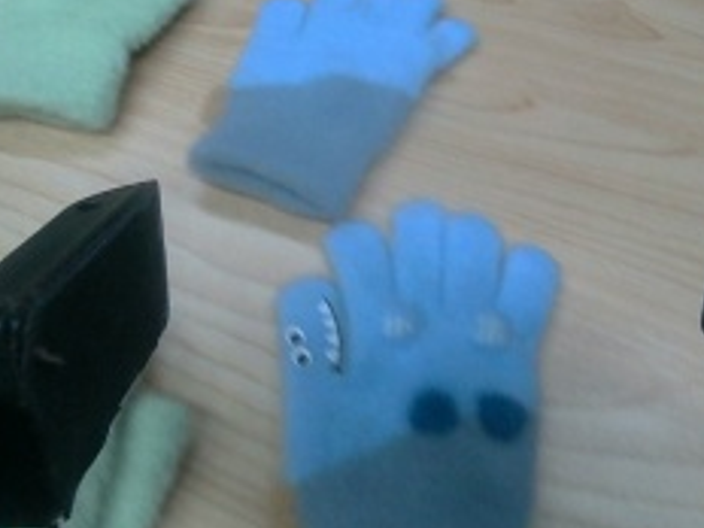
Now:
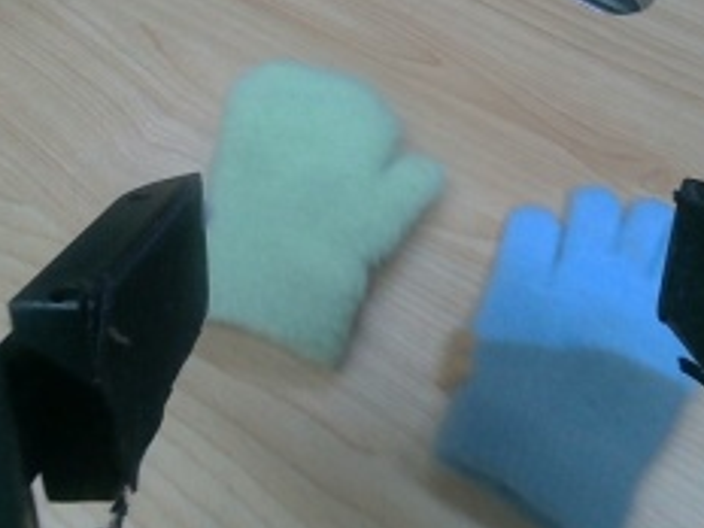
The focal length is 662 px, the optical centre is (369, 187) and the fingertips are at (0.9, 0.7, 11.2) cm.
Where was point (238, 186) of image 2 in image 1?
[5, 6]
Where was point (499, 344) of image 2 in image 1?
[251, 90]
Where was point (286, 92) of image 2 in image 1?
out of view
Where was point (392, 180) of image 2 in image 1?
out of view
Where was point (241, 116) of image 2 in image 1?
out of view
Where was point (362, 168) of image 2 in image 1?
out of view
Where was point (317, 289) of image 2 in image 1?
[79, 66]
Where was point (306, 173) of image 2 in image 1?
out of view
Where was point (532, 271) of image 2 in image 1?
[279, 38]
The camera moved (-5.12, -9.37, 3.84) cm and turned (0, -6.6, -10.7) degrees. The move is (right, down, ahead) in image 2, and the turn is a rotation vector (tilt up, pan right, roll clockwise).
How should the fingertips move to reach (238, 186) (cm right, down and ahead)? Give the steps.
Same point in image 1: (5, 6)
Lens distortion: small
With the camera's turn undone = (5, 6) rotated by (0, 6.6, 10.7) degrees = (135, -39)
Parallax in y = -39 - 186 = -225 px
Pixels from centre = -39 - 187 = -226 px
Depth = (focal length * move down - pixels from centre * move ahead) / parallax = (662 * (-9.37) - (-226) * 3.84) / (-225) = (-6202.94 - (-867.84)) / (-225) = -5335.1 / (-225) = 23.7 cm
Right of the camera = (x - centre x) * depth / focal length = (238 - 369) * 23.7 / 662 = -4.7 cm
Down from the camera = (y - centre y) * depth / focal length = (186 - 187) * 23.7 / 662 = 0.0 cm
Offset = (right, down, depth) - fingertips = (-4.7, 0.0, 23.7) - (0.9, 0.7, 11.2) = (-5.6, -0.7, 12.5) cm
Would the fingertips close on that exact spot? no
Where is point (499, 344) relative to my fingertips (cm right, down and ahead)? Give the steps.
Same point in image 1: (251, 90)
Lens distortion: small
With the camera's turn undone = (251, 90) rotated by (0, 6.6, 10.7) degrees = (348, 78)
Parallax in y = 78 - 344 = -266 px
Pixels from centre = 78 - 187 = -109 px
Depth = (focal length * move down - pixels from centre * move ahead) / parallax = (662 * (-9.37) - (-109) * 3.84) / (-266) = (-6202.94 - (-418.56)) / (-266) = -5784.38 / (-266) = 21.7 cm
Right of the camera = (x - centre x) * depth / focal length = (499 - 369) * 21.7 / 662 = 4.3 cm
Down from the camera = (y - centre y) * depth / focal length = (344 - 187) * 21.7 / 662 = 5.1 cm
Offset = (right, down, depth) - fingertips = (4.3, 5.1, 21.7) - (0.9, 0.7, 11.2) = (3.4, 4.4, 10.5) cm
Would the fingertips close on that exact spot? no
